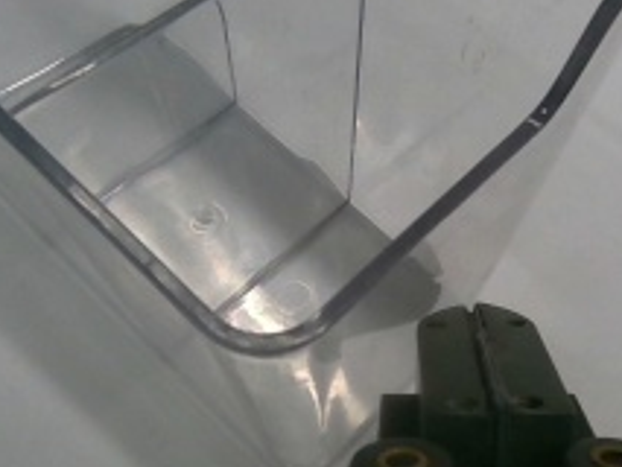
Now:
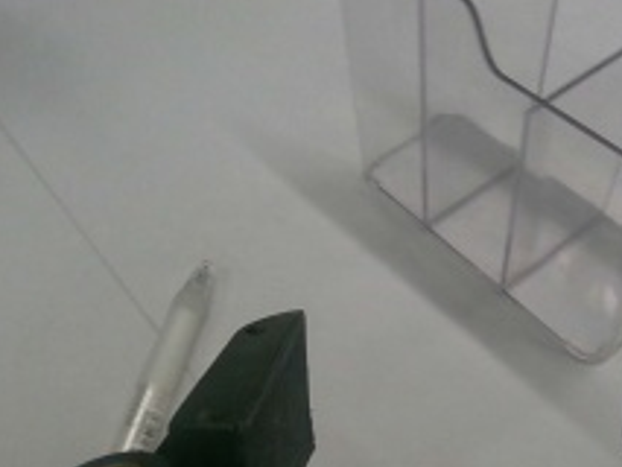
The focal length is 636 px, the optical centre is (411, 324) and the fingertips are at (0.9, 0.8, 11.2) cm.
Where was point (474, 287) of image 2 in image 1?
[127, 349]
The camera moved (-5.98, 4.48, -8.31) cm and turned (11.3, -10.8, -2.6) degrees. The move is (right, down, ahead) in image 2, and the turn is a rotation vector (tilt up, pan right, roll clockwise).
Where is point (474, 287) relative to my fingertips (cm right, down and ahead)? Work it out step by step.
Match in image 1: (127, 349)
Lens distortion: small
With the camera's turn undone = (127, 349) rotated by (-11.3, 10.8, 2.6) degrees = (253, 462)
Parallax in x = 253 - 474 = -221 px
Pixels from centre = 253 - 411 = -158 px
Depth = (focal length * move right - pixels from centre * move ahead) / parallax = (636 * (-5.98) - (-158) * (-8.31)) / (-221) = (-3803.28 - 1312.98) / (-221) = -5116.26 / (-221) = 23.2 cm
Right of the camera = (x - centre x) * depth / focal length = (474 - 411) * 23.2 / 636 = 2.3 cm
Down from the camera = (y - centre y) * depth / focal length = (287 - 324) * 23.2 / 636 = -1.3 cm
Offset = (right, down, depth) - fingertips = (2.3, -1.3, 23.2) - (0.9, 0.8, 11.2) = (1.4, -2.1, 12.0) cm
Would closing now pinch that exact spot? no
